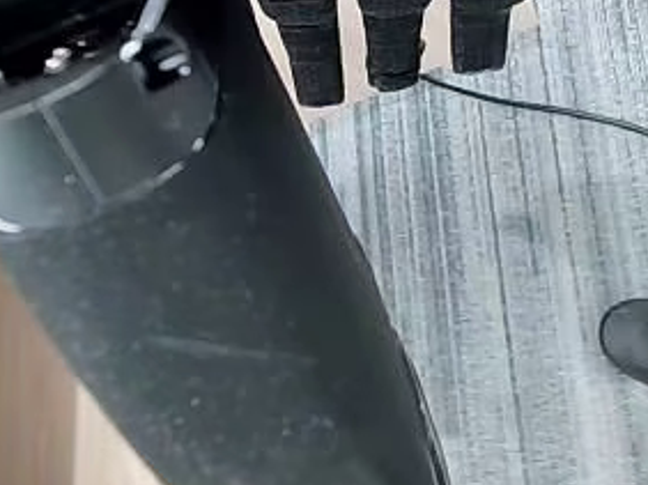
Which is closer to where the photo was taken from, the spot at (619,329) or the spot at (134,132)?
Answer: The spot at (134,132).
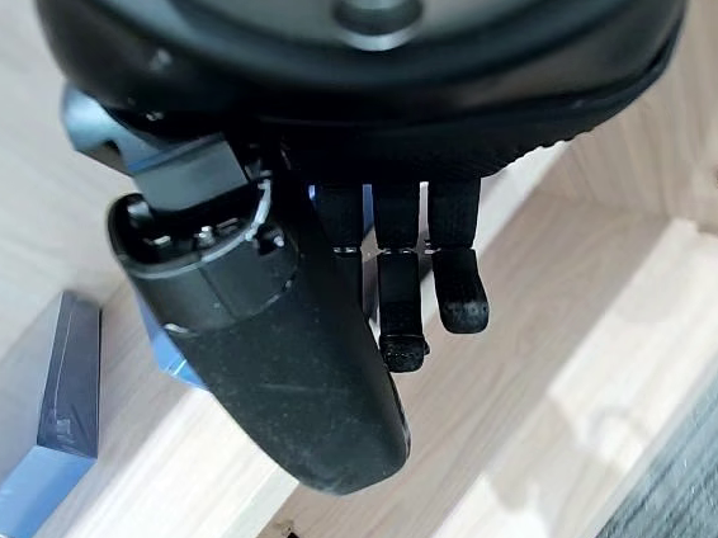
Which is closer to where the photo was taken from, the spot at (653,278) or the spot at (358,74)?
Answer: The spot at (358,74).
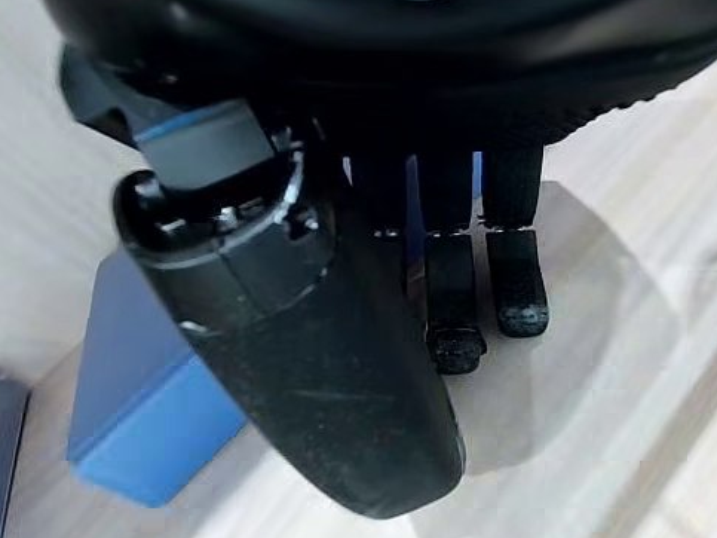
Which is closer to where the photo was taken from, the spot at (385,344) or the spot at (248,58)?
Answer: The spot at (248,58).
